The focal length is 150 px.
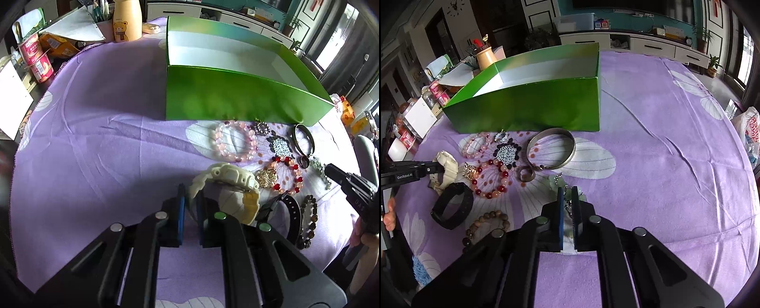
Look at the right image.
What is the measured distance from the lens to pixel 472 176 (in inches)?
6.58

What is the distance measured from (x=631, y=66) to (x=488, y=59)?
1.424 feet

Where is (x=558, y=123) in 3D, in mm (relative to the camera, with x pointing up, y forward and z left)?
(38, 180, 12)

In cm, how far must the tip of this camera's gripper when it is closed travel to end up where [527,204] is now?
4.6

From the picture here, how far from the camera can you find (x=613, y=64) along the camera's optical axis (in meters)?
0.319

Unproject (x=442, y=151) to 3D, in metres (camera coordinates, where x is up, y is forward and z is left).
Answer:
(0.004, 0.168, 0.200)

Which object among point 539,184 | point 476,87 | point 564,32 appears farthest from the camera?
point 564,32

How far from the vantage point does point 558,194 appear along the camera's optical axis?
108mm

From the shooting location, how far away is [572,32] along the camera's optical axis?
1275mm

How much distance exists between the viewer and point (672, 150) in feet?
0.473

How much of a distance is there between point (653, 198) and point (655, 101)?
0.171m

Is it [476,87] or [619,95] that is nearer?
[619,95]

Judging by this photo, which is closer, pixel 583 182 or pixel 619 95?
pixel 583 182

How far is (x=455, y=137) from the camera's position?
0.795 ft

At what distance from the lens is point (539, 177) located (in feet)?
0.510

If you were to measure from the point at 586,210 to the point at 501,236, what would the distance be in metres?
0.056

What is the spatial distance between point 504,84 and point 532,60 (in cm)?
11.1

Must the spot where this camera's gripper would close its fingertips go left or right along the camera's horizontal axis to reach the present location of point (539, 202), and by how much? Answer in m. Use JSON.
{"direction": "left", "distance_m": 0.030}

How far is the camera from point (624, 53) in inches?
14.97

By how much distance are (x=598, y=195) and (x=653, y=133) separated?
0.108 m

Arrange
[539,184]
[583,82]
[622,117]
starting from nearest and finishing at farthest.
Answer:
[583,82]
[539,184]
[622,117]

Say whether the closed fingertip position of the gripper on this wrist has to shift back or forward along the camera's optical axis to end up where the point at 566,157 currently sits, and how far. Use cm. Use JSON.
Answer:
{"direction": "forward", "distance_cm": 3.6}

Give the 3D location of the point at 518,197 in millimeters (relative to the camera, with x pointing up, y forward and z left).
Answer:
(-46, 145, 53)

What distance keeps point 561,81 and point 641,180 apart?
0.415 ft

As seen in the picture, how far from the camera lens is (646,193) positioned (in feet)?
0.403

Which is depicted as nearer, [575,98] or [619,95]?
[575,98]

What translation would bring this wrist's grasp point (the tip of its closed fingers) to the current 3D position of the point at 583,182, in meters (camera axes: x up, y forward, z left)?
(0.008, 0.014, -0.014)
